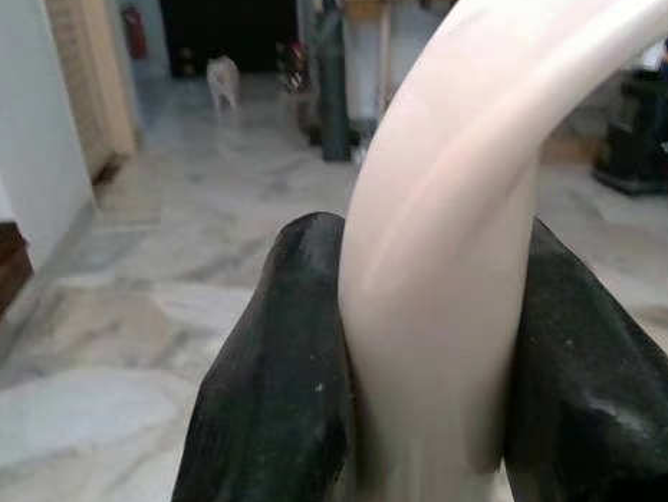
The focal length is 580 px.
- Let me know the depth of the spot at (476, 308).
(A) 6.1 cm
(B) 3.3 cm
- (A) 6.1 cm
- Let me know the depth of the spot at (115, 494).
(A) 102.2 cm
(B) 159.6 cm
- (A) 102.2 cm
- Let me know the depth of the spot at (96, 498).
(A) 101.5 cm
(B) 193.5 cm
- (A) 101.5 cm
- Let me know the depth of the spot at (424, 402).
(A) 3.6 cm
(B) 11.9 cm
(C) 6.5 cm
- (C) 6.5 cm
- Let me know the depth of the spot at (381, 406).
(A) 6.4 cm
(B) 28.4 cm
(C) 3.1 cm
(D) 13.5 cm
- (A) 6.4 cm
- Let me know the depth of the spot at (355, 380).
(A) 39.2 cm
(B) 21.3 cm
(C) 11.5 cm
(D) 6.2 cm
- (D) 6.2 cm
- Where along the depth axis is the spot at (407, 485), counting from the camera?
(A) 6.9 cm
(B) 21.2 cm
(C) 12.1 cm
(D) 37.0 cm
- (A) 6.9 cm
